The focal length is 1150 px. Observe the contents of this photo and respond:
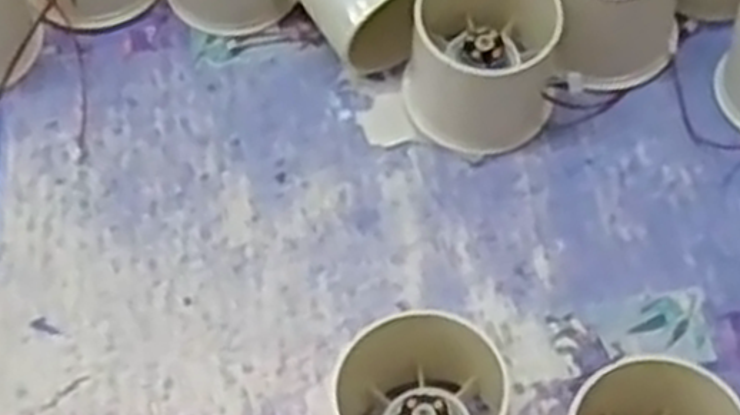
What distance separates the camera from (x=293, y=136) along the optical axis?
1.438 feet

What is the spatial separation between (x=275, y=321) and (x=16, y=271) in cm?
9.8

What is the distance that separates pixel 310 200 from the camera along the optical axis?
1.386 ft

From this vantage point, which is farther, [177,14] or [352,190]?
[177,14]

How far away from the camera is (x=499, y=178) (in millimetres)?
421

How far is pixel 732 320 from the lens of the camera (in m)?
0.381

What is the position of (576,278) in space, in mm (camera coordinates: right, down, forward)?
(72, 25, 396)

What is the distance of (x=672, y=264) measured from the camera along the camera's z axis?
0.396 metres

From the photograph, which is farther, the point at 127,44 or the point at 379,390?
the point at 127,44

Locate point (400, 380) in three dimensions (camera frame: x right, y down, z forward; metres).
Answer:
(0.010, 0.054, 0.361)

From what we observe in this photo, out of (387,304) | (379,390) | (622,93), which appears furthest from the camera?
(622,93)

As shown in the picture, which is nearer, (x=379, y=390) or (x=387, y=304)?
(x=379, y=390)

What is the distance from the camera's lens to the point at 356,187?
424mm

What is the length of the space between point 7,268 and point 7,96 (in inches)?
3.03

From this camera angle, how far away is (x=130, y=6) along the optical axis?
1.526 feet

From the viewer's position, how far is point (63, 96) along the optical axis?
1.478 feet

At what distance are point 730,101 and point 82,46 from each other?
253 mm

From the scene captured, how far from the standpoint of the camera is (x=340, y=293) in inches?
15.76

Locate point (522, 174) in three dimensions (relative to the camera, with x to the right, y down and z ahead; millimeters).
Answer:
(56, -12, 421)

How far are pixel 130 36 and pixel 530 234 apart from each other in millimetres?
182

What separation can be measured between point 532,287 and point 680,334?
0.169 feet

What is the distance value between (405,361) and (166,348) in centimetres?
8.6

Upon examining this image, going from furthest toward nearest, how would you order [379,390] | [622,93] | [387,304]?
[622,93] > [387,304] > [379,390]
